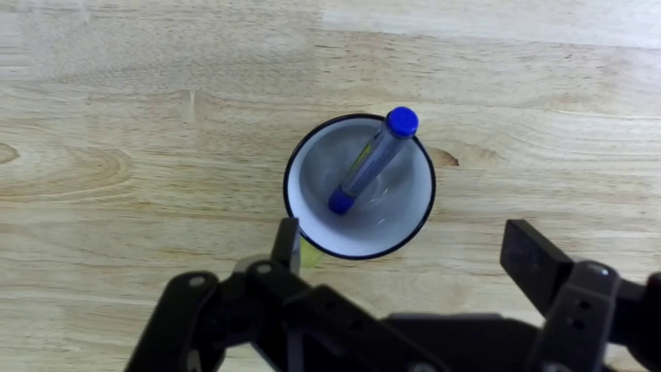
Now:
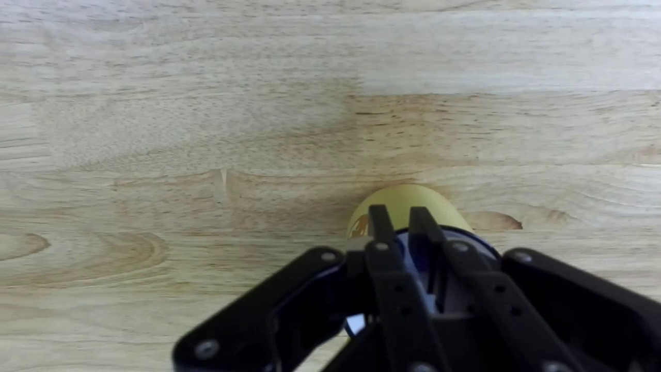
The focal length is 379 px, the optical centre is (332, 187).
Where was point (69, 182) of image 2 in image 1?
[45, 93]
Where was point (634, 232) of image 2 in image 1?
[555, 175]
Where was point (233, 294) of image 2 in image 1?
[192, 217]
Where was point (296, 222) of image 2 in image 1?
[256, 147]
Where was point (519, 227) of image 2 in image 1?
[456, 164]
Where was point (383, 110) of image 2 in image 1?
[339, 44]
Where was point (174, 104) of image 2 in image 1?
[151, 24]
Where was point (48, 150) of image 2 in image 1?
[28, 60]
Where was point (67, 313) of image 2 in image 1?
[27, 229]
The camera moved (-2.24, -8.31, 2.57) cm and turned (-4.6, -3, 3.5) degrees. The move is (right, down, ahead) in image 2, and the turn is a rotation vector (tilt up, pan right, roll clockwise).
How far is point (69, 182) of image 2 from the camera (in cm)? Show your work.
In image 1: (45, 93)
Lens distortion: small
Corrected for the turn = (45, 93) rotated by (4.6, 3, -3.5) degrees = (64, 81)
Disparity in y = 81 - 182 = -101 px
Pixels from centre = 81 - 187 = -106 px
Depth = (focal length * move down - pixels from centre * move ahead) / disparity = (379 * (-8.31) - (-106) * 2.57) / (-101) = (-3149.49 - (-272.42)) / (-101) = -2877.07 / (-101) = 28.5 cm
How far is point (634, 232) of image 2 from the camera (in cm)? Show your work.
In image 1: (555, 175)
Lens distortion: small
Corrected for the turn = (555, 175) rotated by (4.6, 3, -3.5) degrees = (582, 129)
Disparity in y = 129 - 232 = -103 px
Pixels from centre = 129 - 187 = -58 px
Depth = (focal length * move down - pixels from centre * move ahead) / disparity = (379 * (-8.31) - (-58) * 2.57) / (-103) = (-3149.49 - (-149.06)) / (-103) = -3000.43 / (-103) = 29.1 cm
